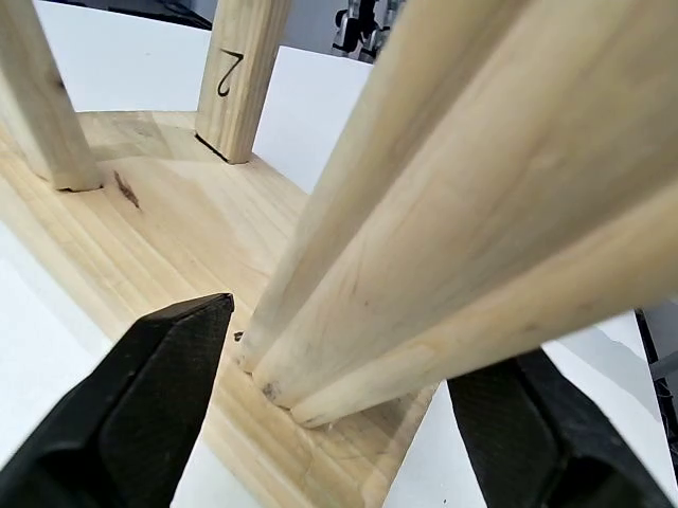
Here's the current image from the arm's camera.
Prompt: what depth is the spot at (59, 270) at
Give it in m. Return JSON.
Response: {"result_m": 0.132}

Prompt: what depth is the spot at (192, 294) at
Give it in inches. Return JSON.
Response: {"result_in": 5.2}

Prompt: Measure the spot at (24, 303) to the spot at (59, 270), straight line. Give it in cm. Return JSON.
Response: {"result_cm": 1.7}

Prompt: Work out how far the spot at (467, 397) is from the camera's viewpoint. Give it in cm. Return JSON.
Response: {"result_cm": 7.2}

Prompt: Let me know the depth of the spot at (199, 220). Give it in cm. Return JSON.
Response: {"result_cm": 17.1}

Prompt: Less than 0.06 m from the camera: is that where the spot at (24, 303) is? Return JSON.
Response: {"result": false}

